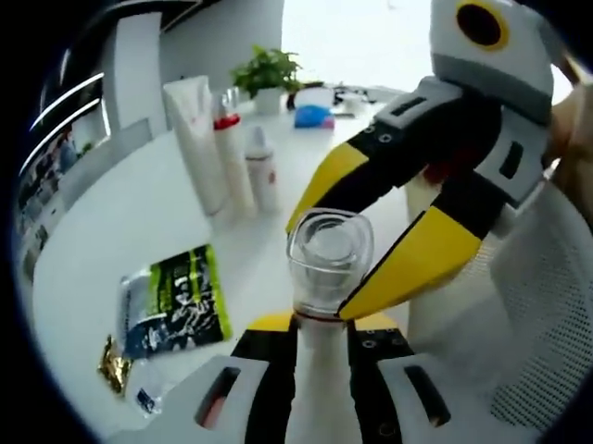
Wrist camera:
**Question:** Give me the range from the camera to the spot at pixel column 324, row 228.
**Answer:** Depth: 2.8 in.

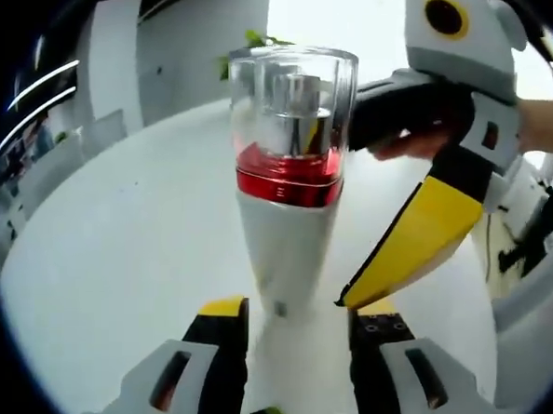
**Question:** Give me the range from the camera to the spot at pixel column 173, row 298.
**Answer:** Depth: 6.0 in.

